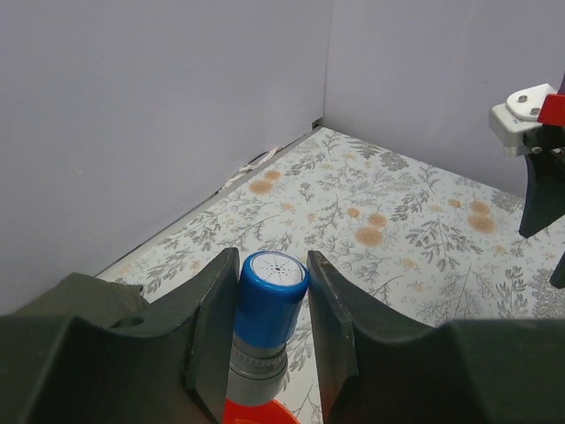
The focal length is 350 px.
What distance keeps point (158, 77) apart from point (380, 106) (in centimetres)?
44.9

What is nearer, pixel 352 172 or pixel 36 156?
pixel 36 156

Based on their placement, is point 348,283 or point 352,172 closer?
point 348,283

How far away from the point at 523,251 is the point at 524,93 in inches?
12.65

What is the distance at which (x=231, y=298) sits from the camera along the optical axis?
0.126m

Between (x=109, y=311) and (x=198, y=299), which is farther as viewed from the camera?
(x=109, y=311)

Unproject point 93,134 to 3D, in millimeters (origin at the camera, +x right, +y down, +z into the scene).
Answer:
(-223, -91, 405)

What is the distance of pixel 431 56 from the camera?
60.9 centimetres

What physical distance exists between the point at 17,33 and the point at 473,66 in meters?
0.623

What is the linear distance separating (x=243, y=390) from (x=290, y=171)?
520mm

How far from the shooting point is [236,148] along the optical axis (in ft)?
2.060

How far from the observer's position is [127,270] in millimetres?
464

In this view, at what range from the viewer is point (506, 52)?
1.777 ft

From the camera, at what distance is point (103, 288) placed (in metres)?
0.403

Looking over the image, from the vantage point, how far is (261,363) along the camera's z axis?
0.464 feet

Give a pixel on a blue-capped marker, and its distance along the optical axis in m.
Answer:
(266, 311), 0.131 m

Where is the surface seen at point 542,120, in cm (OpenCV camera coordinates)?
(17.6, -6.2, 23.7)

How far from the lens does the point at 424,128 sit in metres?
0.679
